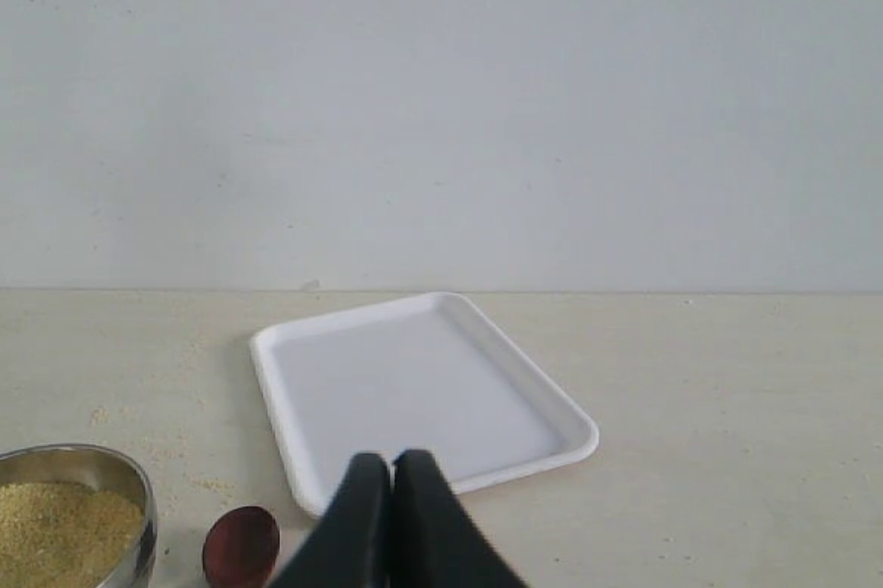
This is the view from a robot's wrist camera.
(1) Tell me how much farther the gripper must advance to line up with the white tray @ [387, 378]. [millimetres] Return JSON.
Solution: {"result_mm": 412}
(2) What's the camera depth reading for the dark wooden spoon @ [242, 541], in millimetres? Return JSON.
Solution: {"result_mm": 405}
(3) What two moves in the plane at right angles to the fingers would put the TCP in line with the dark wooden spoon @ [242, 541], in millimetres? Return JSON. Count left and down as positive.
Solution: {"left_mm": 80, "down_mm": 189}
